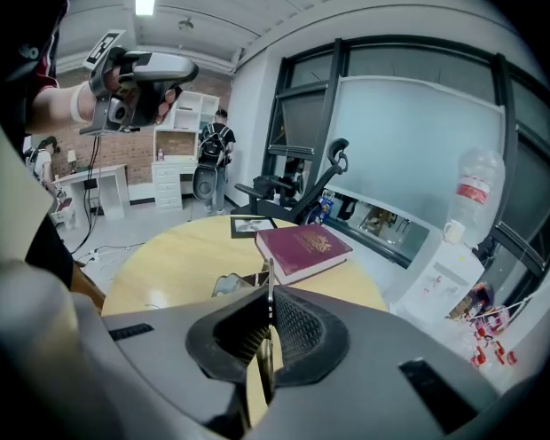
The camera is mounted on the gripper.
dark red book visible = Yes
